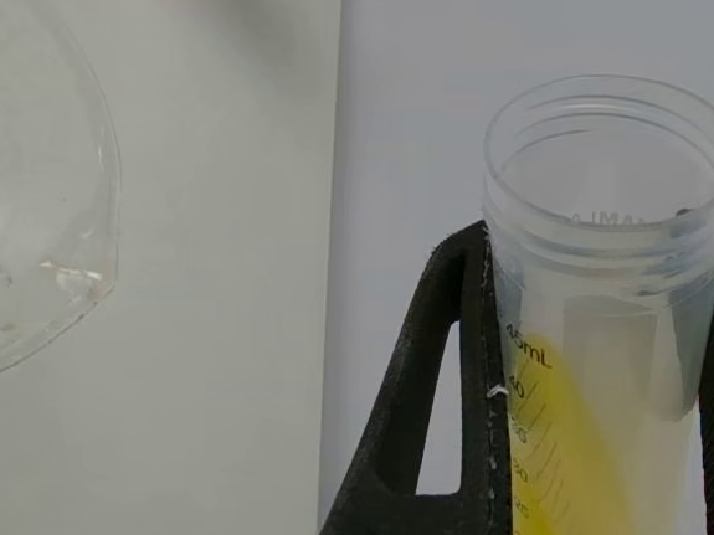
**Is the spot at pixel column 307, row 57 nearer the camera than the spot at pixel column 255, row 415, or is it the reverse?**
spot at pixel column 255, row 415

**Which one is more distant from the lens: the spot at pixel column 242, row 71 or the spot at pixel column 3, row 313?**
spot at pixel column 242, row 71

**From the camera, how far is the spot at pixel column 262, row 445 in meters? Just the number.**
0.372

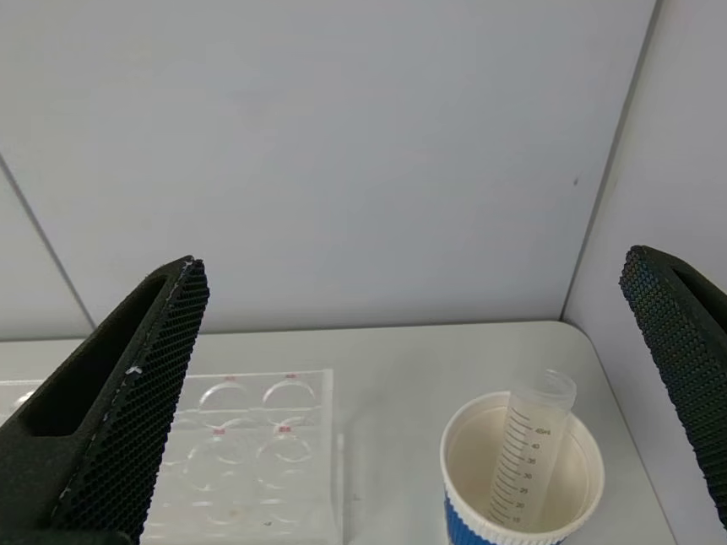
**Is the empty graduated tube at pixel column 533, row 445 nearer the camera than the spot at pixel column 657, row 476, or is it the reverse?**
empty graduated tube at pixel column 533, row 445

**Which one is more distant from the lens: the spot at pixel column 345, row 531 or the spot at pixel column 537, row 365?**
spot at pixel column 537, row 365

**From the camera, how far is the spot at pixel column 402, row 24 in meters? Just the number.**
0.311

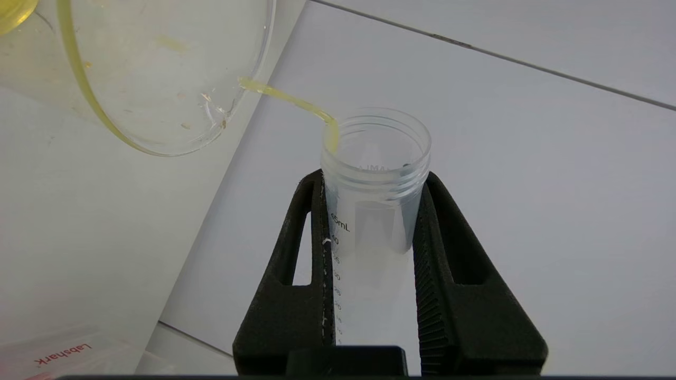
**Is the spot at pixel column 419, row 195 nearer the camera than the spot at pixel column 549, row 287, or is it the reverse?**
spot at pixel column 419, row 195

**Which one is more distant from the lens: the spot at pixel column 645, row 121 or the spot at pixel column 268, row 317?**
spot at pixel column 645, row 121

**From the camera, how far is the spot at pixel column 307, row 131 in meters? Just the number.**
0.375

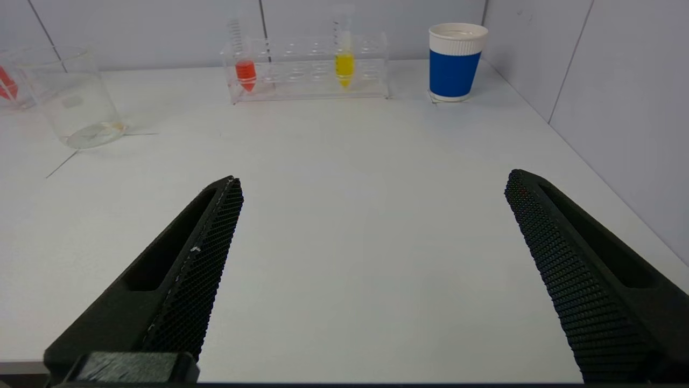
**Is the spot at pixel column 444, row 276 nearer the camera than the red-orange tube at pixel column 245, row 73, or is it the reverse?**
spot at pixel column 444, row 276

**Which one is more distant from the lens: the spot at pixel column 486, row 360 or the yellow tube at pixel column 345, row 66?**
yellow tube at pixel column 345, row 66

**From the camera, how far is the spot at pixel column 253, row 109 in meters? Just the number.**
0.507

